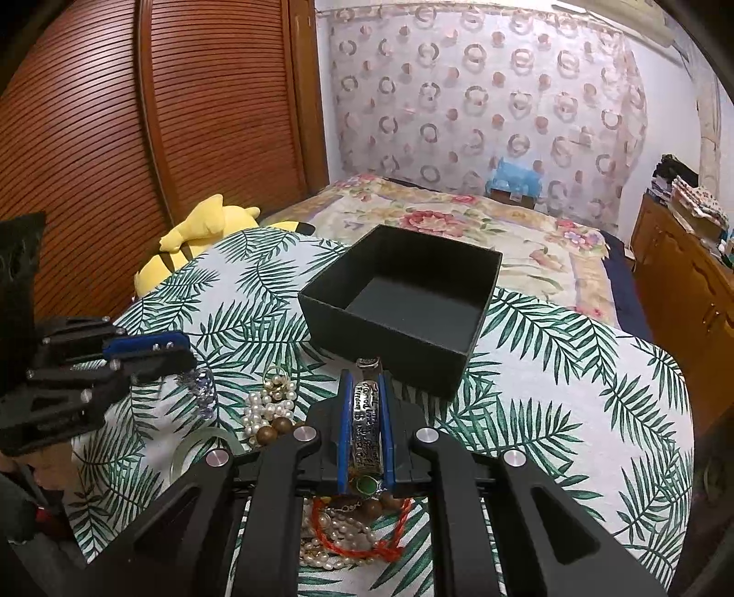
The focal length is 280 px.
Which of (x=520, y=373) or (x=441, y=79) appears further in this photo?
(x=441, y=79)

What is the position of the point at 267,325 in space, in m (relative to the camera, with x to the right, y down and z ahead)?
(-0.097, 0.016, 0.266)

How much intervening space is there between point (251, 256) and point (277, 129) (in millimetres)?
1023

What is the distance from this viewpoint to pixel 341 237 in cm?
97.7

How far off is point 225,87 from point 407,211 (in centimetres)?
92.9

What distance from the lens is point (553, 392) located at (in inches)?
7.18

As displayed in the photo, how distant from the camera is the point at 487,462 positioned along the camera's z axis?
71 mm

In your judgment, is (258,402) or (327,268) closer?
(258,402)

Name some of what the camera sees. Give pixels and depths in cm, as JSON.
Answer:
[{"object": "silver cuff", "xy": [365, 425], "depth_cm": 9.5}, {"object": "palm-leaf cloth", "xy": [573, 367], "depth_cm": 19.7}, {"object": "box", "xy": [403, 317], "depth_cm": 25.9}]

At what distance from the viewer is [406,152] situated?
1.864 meters

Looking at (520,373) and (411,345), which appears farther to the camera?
(520,373)

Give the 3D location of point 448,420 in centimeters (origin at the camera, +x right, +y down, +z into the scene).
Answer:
(5.7, 7.7, 18.1)

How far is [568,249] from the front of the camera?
89.0 centimetres

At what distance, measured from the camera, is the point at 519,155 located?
149.0 cm

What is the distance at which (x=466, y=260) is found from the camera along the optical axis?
0.246 m

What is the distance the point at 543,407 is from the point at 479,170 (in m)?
1.966

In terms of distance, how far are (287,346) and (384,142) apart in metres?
2.103

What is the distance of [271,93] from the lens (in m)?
0.913
